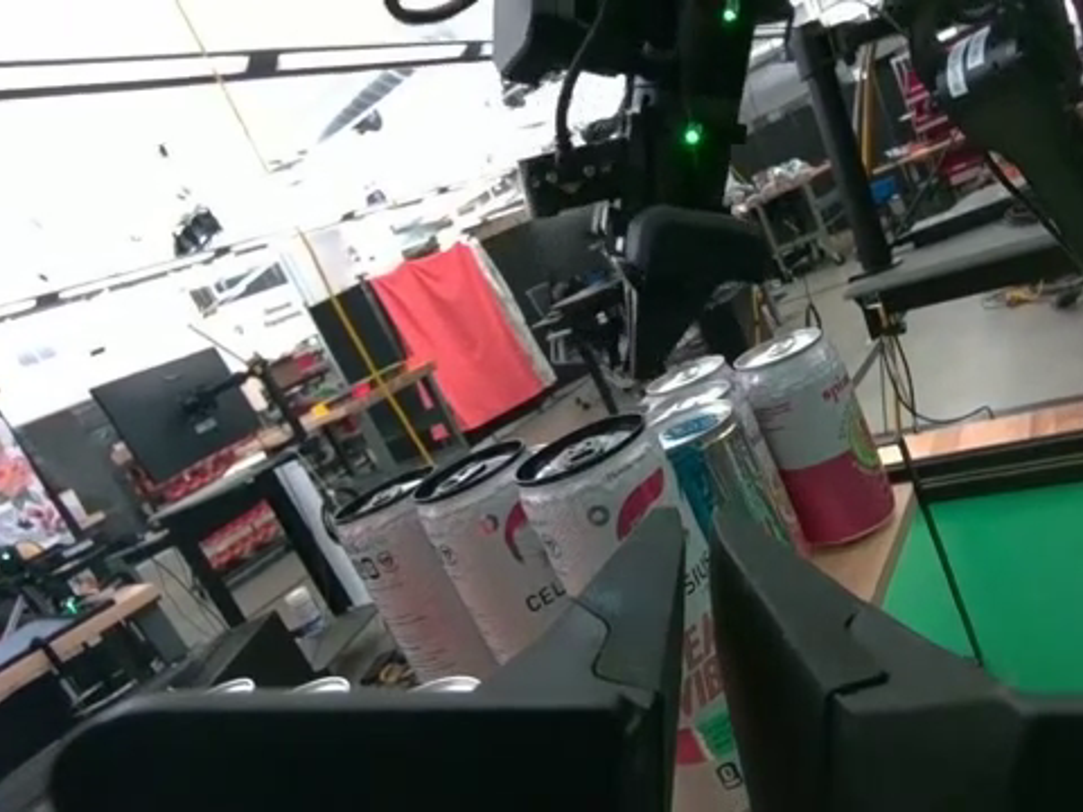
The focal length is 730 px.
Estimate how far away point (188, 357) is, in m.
3.039
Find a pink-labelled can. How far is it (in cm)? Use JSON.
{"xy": [795, 380], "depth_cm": 40.9}
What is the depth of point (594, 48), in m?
0.340
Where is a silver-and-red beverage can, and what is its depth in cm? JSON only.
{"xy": [594, 483], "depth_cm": 24.9}
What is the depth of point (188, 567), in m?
3.190
